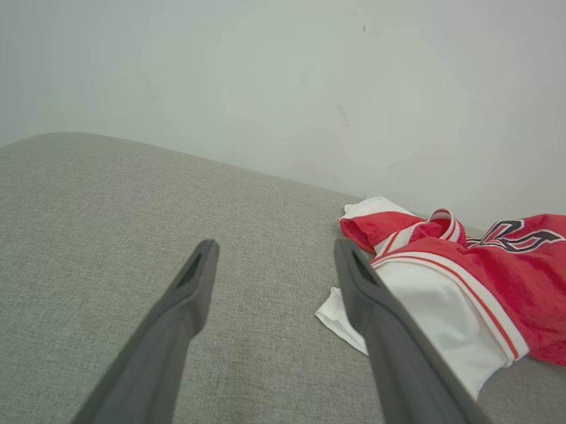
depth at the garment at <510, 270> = 21 cm
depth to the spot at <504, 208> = 78 cm
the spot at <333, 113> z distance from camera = 63 cm
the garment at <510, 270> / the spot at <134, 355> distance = 25 cm
